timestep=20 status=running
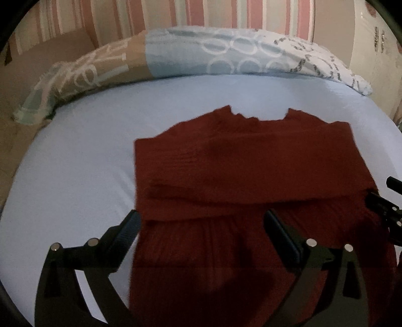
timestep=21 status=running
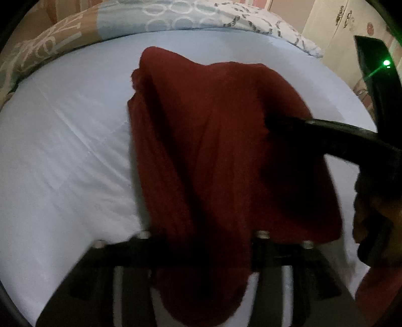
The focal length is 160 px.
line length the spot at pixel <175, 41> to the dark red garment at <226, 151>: 43.4 centimetres
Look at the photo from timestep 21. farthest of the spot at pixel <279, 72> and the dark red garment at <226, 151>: the spot at pixel <279, 72>
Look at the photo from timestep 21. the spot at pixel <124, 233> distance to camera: 12.6 centimetres
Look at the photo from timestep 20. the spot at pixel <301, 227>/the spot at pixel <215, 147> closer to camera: the spot at pixel <301, 227>
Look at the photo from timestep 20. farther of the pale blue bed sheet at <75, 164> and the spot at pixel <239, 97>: the spot at pixel <239, 97>
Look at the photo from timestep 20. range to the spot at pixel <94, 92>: 49.8 centimetres
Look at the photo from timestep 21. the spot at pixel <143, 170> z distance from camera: 12.0 centimetres
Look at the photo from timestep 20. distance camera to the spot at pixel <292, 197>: 16.0 centimetres
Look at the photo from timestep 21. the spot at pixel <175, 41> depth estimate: 34.9 centimetres
